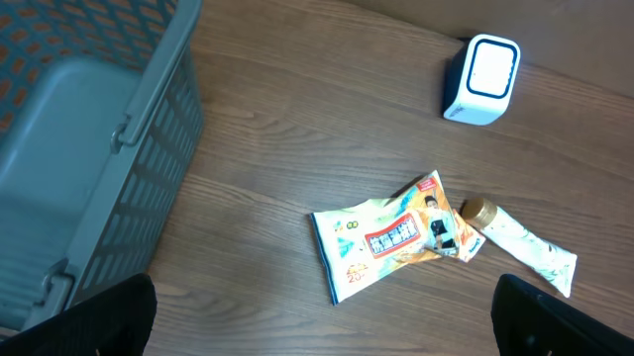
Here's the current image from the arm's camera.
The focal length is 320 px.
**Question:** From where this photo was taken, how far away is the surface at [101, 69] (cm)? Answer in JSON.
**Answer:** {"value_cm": 47.6}

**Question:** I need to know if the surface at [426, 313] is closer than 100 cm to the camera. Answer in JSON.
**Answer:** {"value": true}

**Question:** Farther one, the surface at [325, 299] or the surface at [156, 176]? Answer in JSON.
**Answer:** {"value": "surface at [325, 299]"}

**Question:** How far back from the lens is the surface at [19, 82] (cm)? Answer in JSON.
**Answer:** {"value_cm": 42.3}

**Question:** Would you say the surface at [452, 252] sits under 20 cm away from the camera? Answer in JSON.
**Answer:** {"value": false}

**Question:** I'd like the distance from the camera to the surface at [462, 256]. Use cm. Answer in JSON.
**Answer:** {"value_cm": 49.5}

